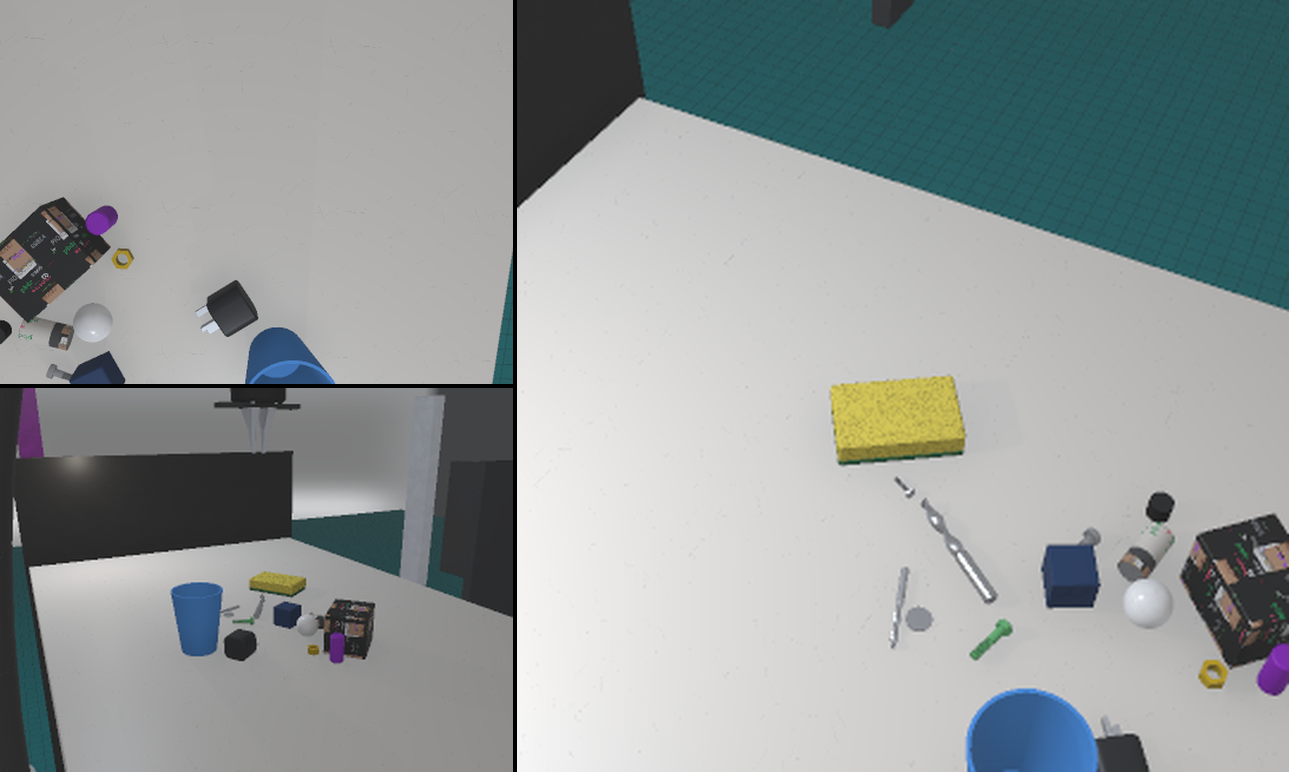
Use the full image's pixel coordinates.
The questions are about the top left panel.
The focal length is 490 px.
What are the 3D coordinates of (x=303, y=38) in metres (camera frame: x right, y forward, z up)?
(0.043, 0.484, 0.144)

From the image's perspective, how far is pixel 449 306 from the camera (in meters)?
0.526

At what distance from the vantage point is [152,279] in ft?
1.629

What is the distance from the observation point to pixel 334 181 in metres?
0.501

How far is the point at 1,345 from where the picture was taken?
49.0cm

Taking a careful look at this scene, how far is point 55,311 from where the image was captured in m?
0.491

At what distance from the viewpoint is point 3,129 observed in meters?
0.468

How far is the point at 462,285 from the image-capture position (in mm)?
524

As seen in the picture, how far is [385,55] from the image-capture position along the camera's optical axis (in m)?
0.492
